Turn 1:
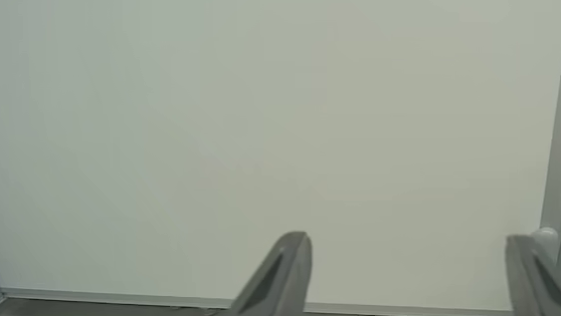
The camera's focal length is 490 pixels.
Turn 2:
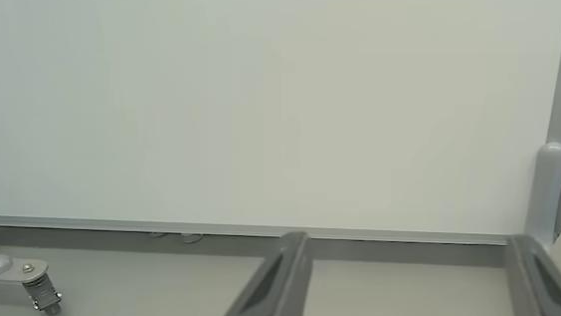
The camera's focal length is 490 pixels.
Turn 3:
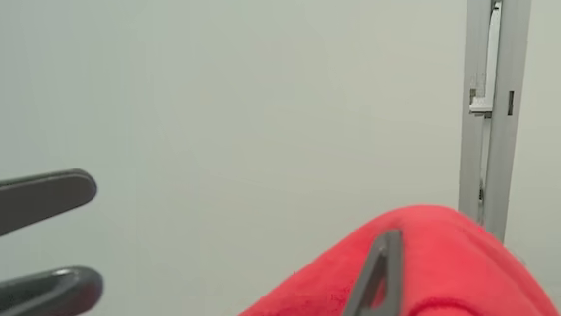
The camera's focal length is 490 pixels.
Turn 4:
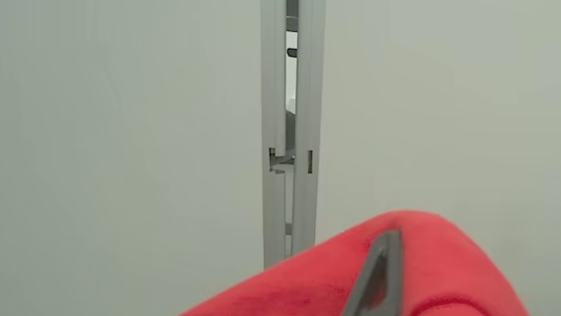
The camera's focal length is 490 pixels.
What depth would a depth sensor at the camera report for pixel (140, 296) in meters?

0.756

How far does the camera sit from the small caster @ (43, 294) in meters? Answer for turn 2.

0.771

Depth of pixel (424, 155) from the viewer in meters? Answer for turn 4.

0.759

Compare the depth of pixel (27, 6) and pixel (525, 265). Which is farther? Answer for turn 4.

pixel (525, 265)

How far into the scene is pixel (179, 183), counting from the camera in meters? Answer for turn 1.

0.799

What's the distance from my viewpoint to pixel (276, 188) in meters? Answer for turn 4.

0.751

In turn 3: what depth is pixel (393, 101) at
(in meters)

0.677

